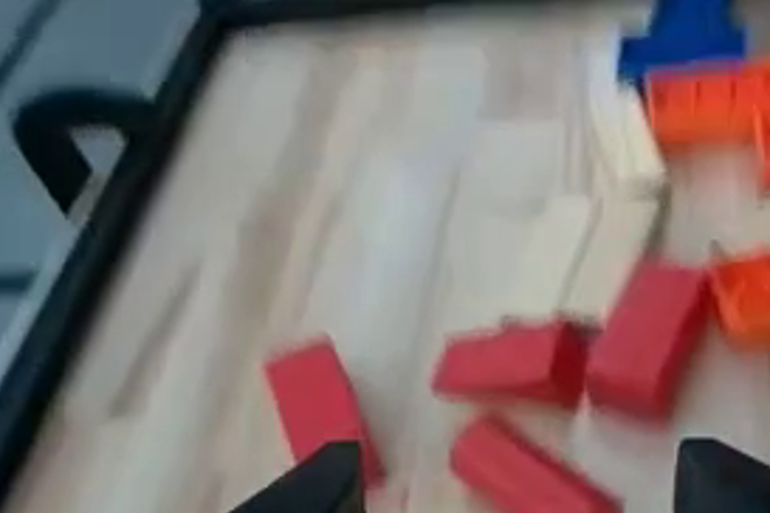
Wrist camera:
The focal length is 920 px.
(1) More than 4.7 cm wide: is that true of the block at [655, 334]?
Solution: nope
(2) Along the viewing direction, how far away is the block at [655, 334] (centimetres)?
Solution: 35.5 cm
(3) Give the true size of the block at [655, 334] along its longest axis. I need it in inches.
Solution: 2.6 in
